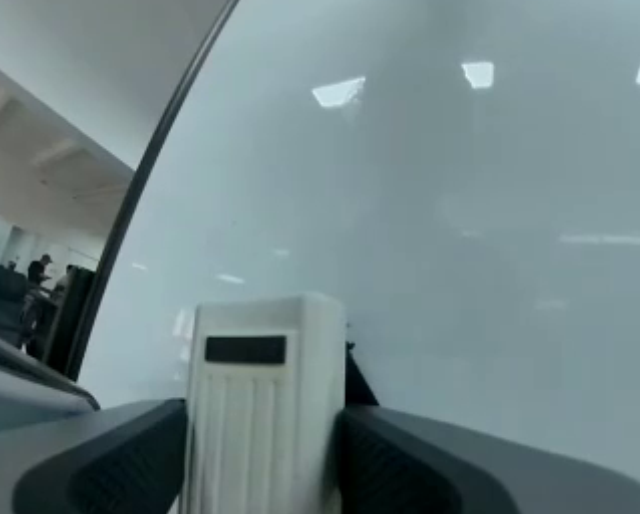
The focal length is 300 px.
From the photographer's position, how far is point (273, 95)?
233 millimetres

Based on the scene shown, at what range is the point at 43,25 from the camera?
1.265 meters

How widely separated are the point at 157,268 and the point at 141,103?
292.8 centimetres

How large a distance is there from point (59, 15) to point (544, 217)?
2.872 m

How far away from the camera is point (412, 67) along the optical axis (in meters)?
0.194

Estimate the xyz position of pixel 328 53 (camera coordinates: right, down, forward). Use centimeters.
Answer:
(1.2, -17.0, 22.9)

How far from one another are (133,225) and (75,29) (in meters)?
2.668

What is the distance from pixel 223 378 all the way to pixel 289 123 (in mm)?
187

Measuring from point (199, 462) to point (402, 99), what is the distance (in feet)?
0.726

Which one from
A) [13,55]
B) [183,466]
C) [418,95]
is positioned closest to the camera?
[183,466]

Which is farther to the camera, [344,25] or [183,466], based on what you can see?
[344,25]

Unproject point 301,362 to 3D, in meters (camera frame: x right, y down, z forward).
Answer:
(-0.005, 0.031, 0.085)

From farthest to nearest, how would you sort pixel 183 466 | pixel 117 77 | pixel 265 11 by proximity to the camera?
pixel 117 77 > pixel 265 11 > pixel 183 466

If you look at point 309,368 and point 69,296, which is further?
point 69,296

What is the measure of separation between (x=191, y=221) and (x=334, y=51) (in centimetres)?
18.4

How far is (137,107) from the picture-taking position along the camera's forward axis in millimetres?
2275

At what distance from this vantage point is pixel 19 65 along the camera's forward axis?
48.11 inches

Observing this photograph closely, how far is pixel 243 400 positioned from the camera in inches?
3.37

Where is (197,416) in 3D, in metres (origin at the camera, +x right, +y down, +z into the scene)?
(-0.039, 0.053, 0.087)

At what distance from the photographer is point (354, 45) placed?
0.729 ft

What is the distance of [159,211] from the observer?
231 millimetres

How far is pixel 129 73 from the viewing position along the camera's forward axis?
2.067 m
